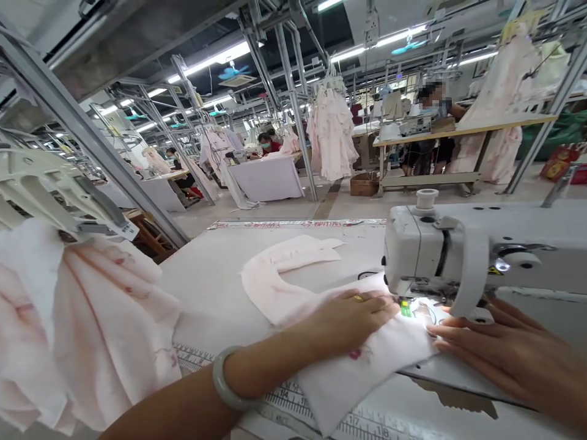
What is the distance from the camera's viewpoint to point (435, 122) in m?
1.817

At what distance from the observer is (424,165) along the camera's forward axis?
2540 millimetres

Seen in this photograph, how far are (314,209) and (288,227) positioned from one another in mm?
1761

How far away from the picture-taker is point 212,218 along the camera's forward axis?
3232mm

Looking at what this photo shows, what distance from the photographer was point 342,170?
7.317 ft

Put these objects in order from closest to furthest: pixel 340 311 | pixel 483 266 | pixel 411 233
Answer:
pixel 483 266, pixel 411 233, pixel 340 311

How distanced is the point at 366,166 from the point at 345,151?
1.663 metres

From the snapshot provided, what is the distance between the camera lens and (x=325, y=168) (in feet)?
7.387

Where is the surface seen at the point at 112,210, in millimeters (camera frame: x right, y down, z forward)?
(-198, -13, 190)

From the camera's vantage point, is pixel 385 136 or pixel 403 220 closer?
pixel 403 220

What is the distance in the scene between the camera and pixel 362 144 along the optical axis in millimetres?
3056

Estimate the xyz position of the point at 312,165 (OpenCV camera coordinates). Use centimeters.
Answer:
(28.1, -112.8, 298.9)

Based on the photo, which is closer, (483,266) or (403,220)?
(483,266)

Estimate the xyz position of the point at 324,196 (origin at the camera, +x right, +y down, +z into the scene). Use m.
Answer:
(0.433, -0.444, 2.774)

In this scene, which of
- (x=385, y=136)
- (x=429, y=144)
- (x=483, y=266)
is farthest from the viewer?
(x=429, y=144)

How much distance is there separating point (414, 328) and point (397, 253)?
0.589 ft

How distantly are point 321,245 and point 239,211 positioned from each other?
2.596 m

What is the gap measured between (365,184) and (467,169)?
1218mm

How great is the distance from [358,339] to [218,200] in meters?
3.634

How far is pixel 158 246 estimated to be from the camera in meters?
1.494

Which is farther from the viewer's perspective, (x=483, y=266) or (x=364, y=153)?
(x=364, y=153)

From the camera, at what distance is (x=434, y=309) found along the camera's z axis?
0.987ft

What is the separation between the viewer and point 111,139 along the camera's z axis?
286.2cm
